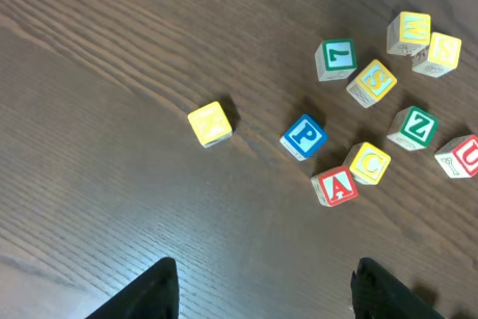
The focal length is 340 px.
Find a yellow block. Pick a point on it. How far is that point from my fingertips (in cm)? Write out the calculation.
Where the fingertips would meet: at (259, 277), depth ~ 9.5 cm
Yellow block: at (209, 121), depth ~ 30.1 cm
Forward = object depth - fingertip depth = 30.1 - 9.5 = 20.6 cm
Right of the fingertips ~ -4.7 cm
Down from the fingertips ~ -6.7 cm
Distance = sqrt(forward**2 + right**2 + down**2) = sqrt(20.6**2 + (-4.7)**2 + (-6.7)**2) = 22.2 cm
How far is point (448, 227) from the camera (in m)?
0.339
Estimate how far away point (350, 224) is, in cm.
33.3
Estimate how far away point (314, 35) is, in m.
0.346
